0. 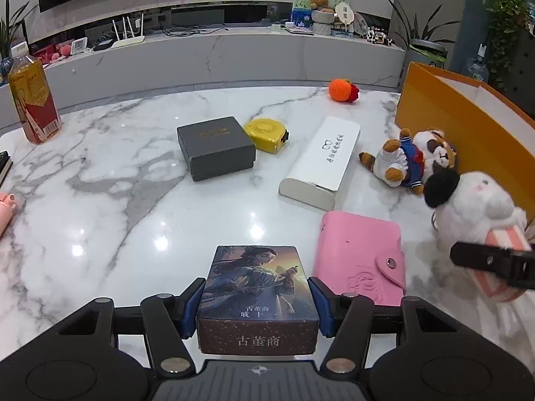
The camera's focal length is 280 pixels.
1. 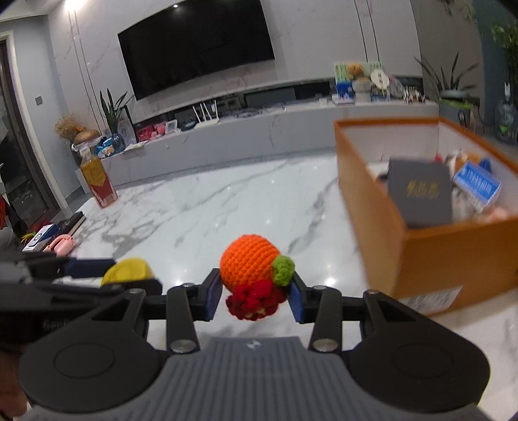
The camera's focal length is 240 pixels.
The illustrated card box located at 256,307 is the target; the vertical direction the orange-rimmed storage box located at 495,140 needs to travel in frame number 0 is down.
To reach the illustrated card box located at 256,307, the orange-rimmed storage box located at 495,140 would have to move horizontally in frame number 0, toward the left.
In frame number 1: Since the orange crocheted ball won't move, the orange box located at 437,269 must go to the left in the image to meet it.
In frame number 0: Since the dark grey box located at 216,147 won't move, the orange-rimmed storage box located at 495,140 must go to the left in the image to meet it.
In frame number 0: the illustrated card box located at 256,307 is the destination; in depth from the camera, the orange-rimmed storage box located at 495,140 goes closer
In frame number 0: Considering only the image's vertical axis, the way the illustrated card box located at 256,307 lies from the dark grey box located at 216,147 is down.
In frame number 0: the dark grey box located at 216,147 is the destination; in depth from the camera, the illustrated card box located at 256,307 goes farther
